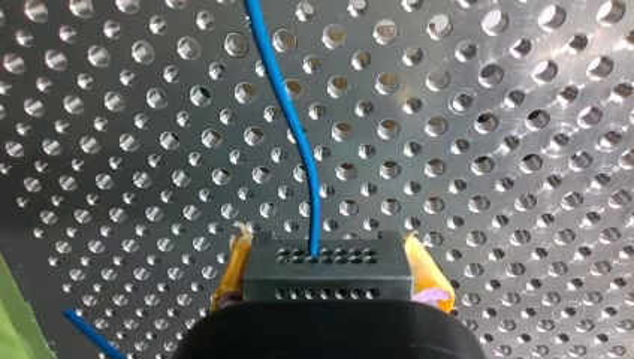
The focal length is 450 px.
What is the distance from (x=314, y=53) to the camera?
181mm

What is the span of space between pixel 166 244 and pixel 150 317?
0.059 meters

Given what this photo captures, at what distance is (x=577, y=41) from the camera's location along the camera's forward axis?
0.171 meters

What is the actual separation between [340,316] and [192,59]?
0.459 ft

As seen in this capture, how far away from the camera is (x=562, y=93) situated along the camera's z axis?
0.598ft

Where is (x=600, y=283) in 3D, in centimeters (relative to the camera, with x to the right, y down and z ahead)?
(14.1, 4.6, 22.7)

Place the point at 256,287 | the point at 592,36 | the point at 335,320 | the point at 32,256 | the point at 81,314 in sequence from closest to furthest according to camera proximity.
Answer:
the point at 335,320, the point at 256,287, the point at 592,36, the point at 32,256, the point at 81,314

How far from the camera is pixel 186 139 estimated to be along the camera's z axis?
20.8 centimetres

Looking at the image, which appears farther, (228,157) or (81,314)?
(81,314)

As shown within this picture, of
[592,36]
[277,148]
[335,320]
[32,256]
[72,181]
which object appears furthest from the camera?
[32,256]

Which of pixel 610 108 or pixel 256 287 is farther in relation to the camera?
pixel 610 108

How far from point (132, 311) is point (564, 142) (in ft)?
0.819

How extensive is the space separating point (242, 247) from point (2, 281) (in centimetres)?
21.9

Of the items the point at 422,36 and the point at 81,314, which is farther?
the point at 81,314

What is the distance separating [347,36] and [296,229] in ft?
0.323

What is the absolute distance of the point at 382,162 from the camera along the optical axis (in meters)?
0.204

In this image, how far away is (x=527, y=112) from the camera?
0.608 feet

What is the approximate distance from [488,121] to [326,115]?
69mm

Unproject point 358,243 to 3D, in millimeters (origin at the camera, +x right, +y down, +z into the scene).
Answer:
(11, 14, 127)

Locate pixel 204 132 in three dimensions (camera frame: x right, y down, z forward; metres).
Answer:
(-0.052, -0.027, 0.205)

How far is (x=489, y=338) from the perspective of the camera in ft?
0.846

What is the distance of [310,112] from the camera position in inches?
7.70

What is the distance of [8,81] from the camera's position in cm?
20.1
